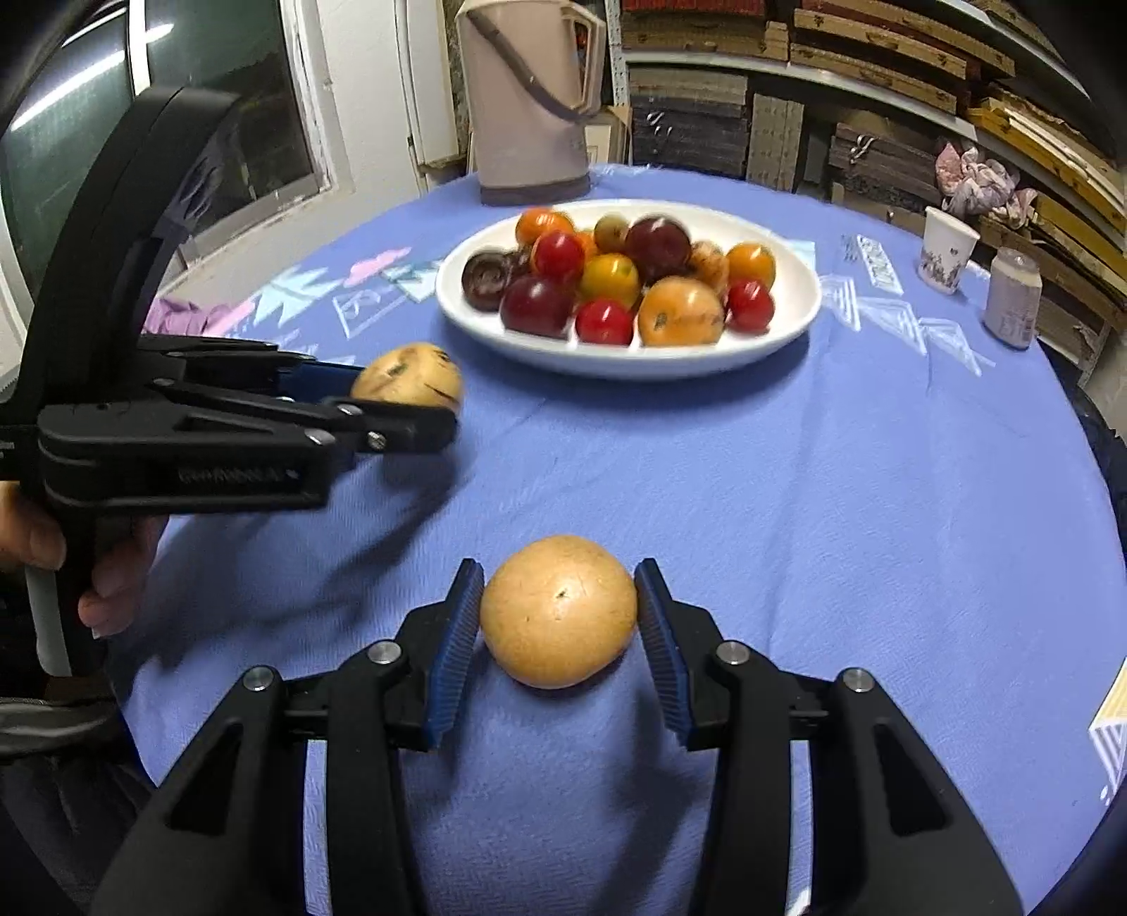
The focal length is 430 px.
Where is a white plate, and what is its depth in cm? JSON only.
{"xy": [796, 291], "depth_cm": 23.8}
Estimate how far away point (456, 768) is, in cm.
10.9
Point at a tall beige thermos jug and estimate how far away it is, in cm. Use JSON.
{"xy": [530, 96], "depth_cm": 37.5}
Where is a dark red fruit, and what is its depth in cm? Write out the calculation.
Location: (600, 323)
Endpoints: (575, 319), (633, 323)
Size in pixels = √((633 − 575)² + (323 − 319)²) = 58 px
Physical size ≈ 3.0 cm
Depth = focal length × physical size ÷ size in pixels = 430 × 3.0 ÷ 58 = 22.2 cm
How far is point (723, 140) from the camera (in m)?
1.016
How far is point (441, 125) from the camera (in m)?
1.260
